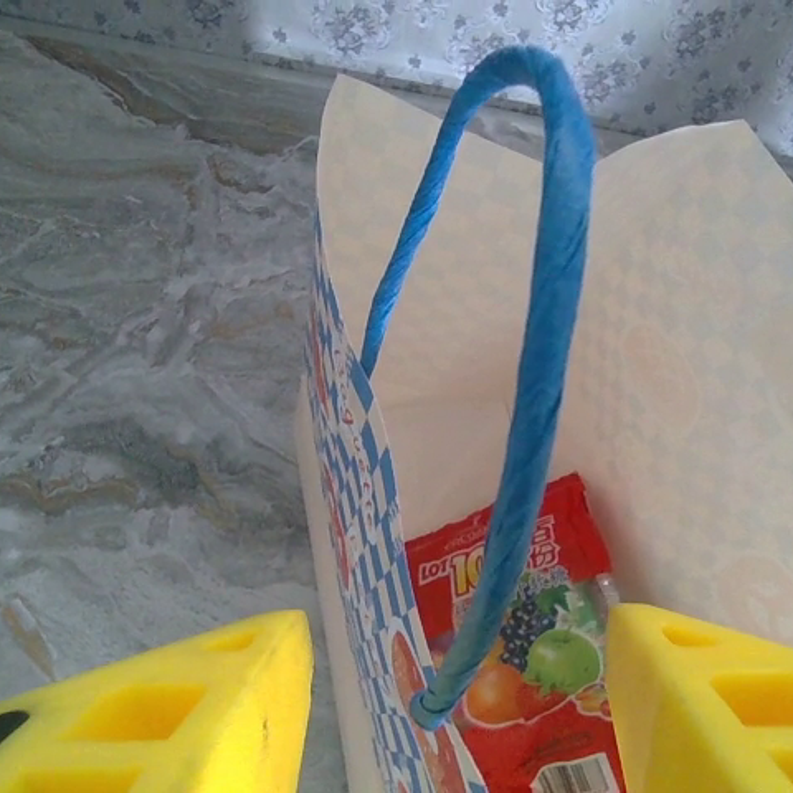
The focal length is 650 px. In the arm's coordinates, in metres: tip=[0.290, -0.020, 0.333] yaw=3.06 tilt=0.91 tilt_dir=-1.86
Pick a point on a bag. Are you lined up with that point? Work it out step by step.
Bag: pixel (777, 486)
Going straight down, the gripper lands at: (319, 686)
Offset right in the picture ≈ 0.174 m
Offset up in the picture ≈ 0.074 m
Picture right, in the arm's axes = (cos(yaw), sin(yaw)) = (cos(3.06), sin(3.06)) = (-0.997, 0.082)
Picture up, in the arm's axes = (-sin(yaw), cos(yaw)) = (-0.082, -0.997)
Move = offset right · picture right + offset up · picture up = 0.174 · (-0.997, 0.082) + 0.074 · (-0.082, -0.997) = (-0.180, -0.060) m
New position = tip + move = (0.290, -0.020) + (-0.180, -0.060) = (0.110, -0.080) m
Length of the move = √((-0.180)² + (-0.060)²) = 0.190 m
Lined up (within 0.02 m)? 0.190 ≥ 0.02, so no
